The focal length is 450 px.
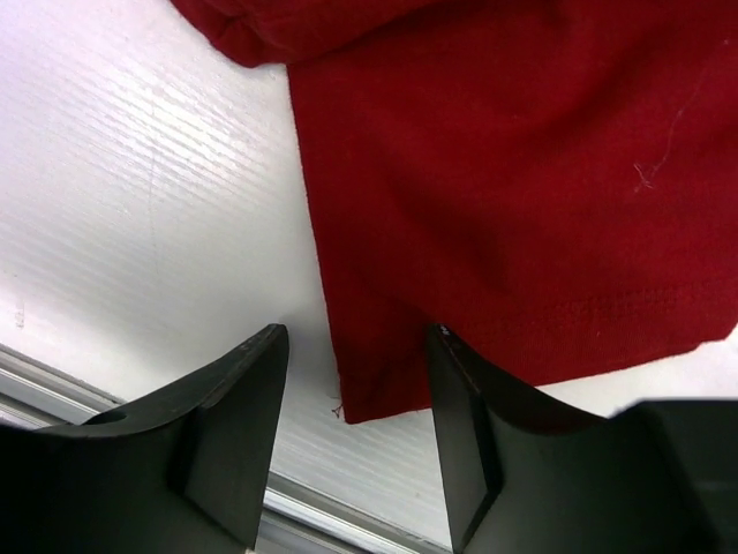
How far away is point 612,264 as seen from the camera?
5.41 inches

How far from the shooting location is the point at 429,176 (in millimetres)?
129

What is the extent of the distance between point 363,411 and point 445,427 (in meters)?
0.060

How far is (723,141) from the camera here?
127mm

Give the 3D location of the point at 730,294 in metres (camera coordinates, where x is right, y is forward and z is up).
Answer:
(0.117, 0.142, -0.005)

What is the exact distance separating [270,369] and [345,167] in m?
0.061

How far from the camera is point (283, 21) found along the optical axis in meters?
0.110

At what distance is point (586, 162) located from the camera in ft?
0.417

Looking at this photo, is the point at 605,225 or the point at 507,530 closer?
the point at 507,530

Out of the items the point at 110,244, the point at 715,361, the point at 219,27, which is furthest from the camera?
the point at 715,361

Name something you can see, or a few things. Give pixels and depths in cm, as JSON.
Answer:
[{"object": "shirt", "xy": [381, 369], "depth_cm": 15.1}]

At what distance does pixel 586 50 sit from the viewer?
0.119 m

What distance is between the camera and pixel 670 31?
117 mm

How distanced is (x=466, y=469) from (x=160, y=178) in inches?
4.56

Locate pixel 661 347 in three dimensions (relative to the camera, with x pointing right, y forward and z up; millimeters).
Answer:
(99, 149, -23)

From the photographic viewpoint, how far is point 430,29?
116 mm

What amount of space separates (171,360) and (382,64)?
0.383 feet
